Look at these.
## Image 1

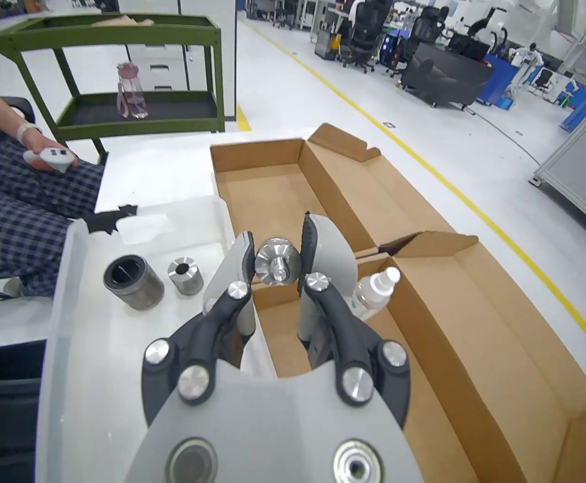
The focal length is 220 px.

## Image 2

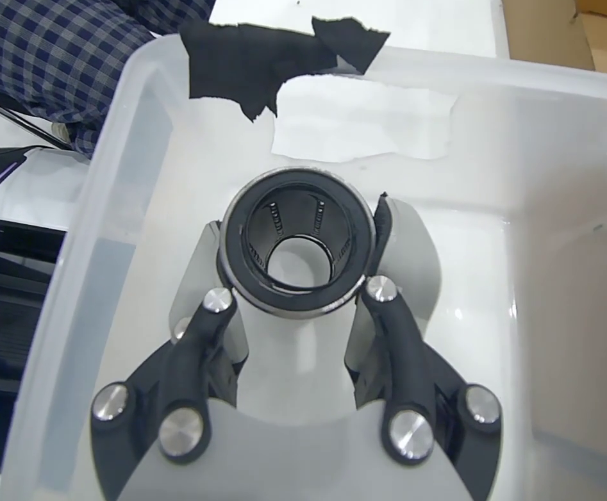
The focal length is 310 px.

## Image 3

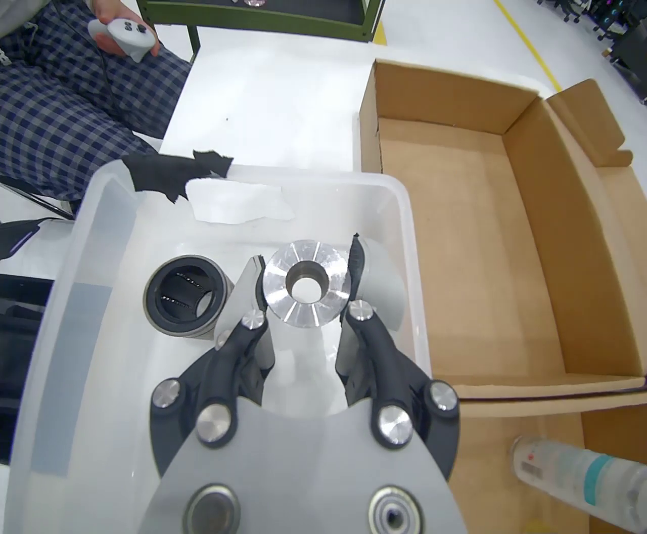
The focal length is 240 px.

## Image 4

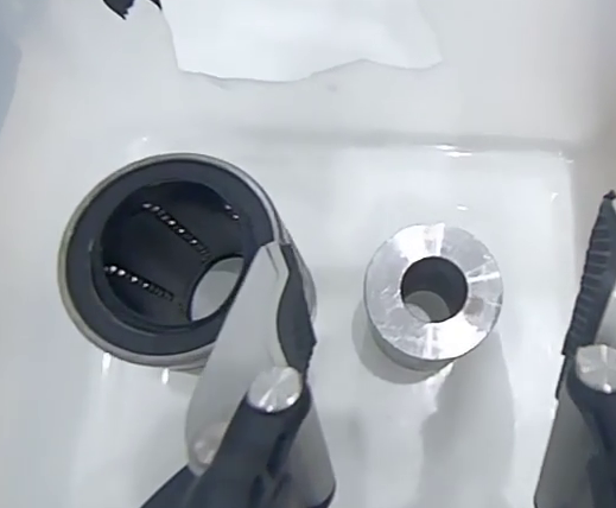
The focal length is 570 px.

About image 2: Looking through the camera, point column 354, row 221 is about 0.11 metres away.
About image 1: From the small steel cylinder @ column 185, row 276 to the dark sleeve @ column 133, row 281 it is 0.06 metres.
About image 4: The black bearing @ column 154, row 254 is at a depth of 0.18 metres.
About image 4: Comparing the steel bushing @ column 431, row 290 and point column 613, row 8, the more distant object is the steel bushing @ column 431, row 290.
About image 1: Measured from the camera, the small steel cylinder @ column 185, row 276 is 0.29 metres away.
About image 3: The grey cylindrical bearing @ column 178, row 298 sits 0.18 metres from the camera.
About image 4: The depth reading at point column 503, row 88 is 0.18 metres.
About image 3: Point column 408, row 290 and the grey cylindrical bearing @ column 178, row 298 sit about 0.16 metres from each other.
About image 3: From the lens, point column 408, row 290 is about 0.13 metres away.
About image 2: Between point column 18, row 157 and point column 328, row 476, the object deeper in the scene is point column 18, row 157.
